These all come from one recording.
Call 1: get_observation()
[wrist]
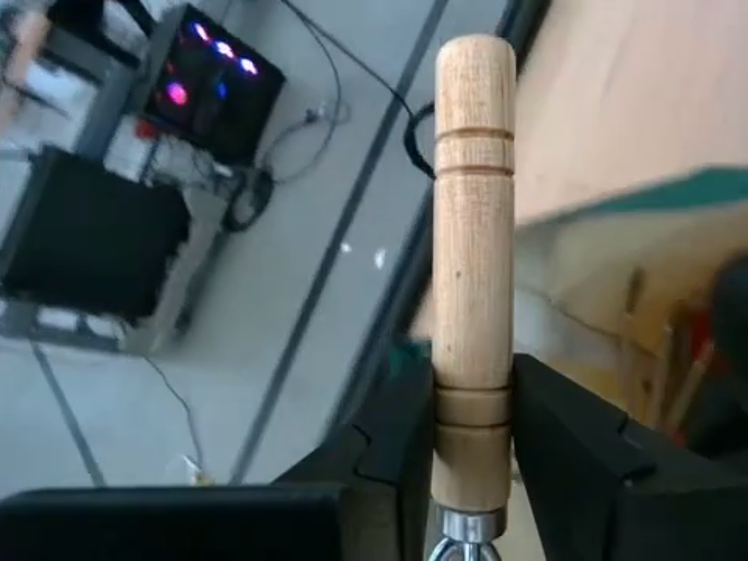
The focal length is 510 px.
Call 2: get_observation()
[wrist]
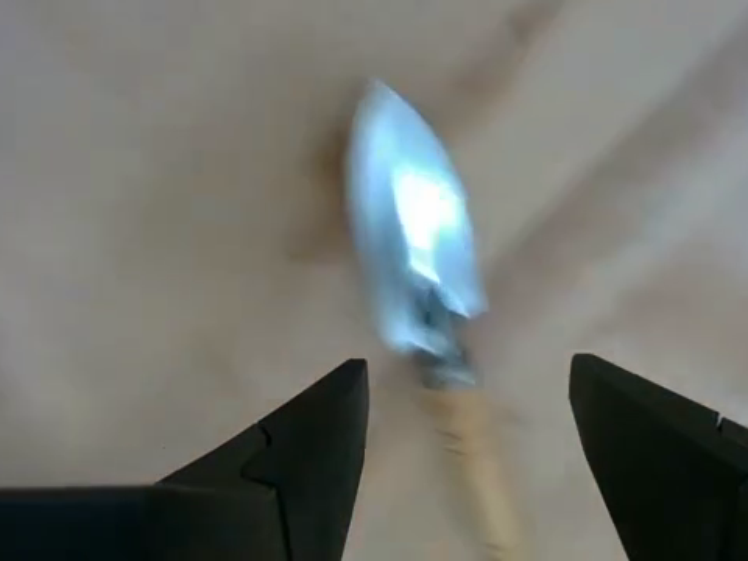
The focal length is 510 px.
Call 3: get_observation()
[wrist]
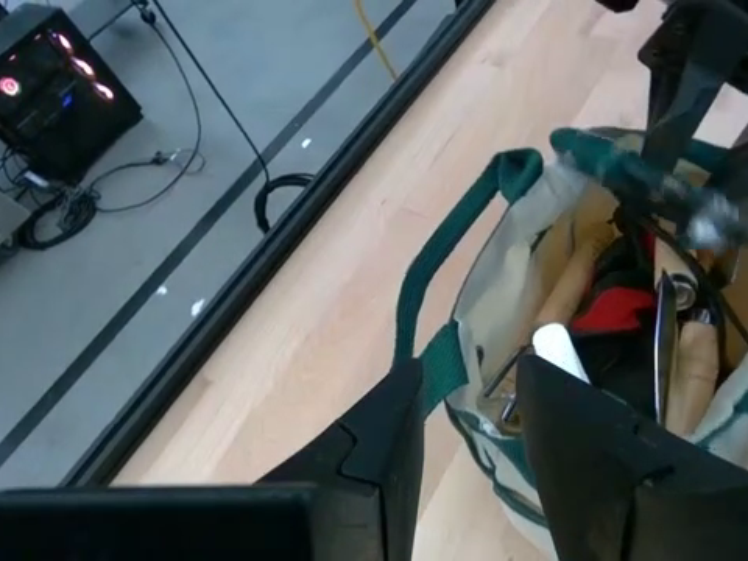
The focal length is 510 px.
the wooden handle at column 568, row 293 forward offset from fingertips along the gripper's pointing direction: 119 mm
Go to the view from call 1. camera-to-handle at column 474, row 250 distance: 95 mm
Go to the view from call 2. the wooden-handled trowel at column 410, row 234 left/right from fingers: 12 mm left
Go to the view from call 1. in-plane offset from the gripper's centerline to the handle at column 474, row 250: 0 mm right / 29 mm up
